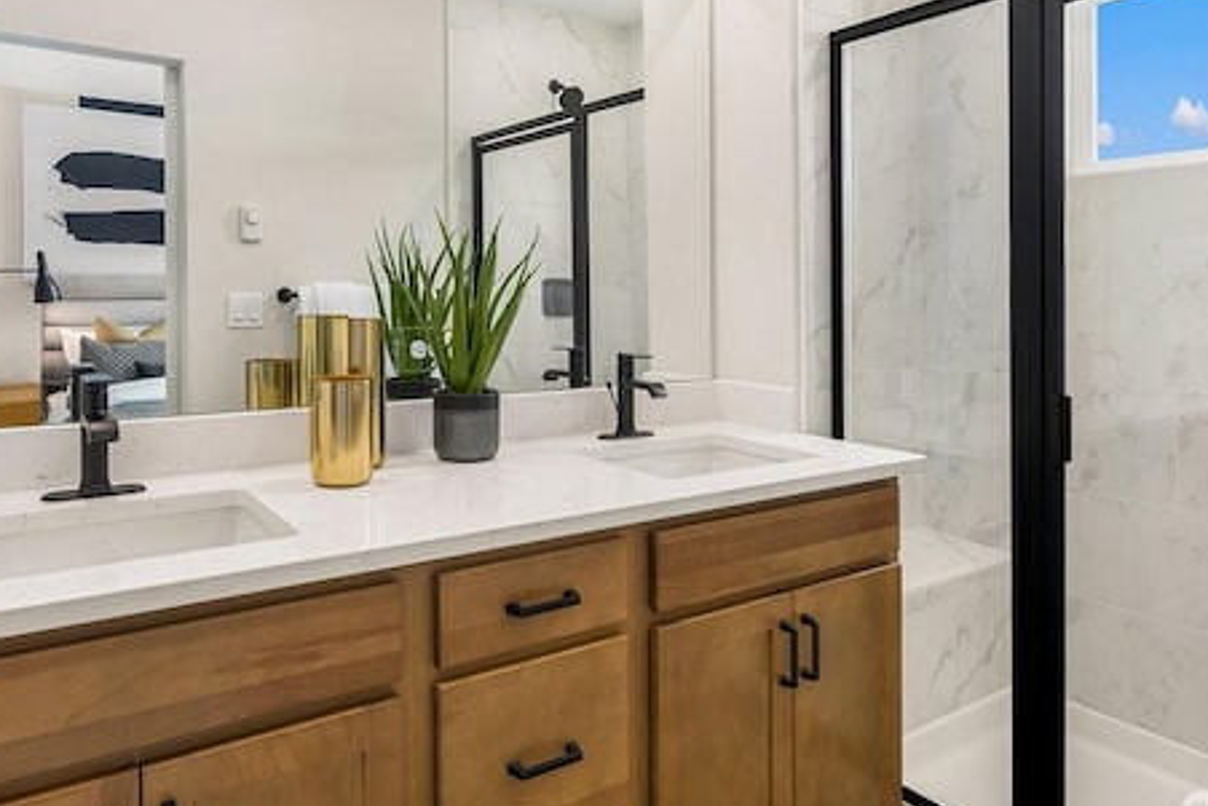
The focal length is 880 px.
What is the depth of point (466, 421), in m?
1.72
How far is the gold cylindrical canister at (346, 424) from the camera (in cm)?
148.3
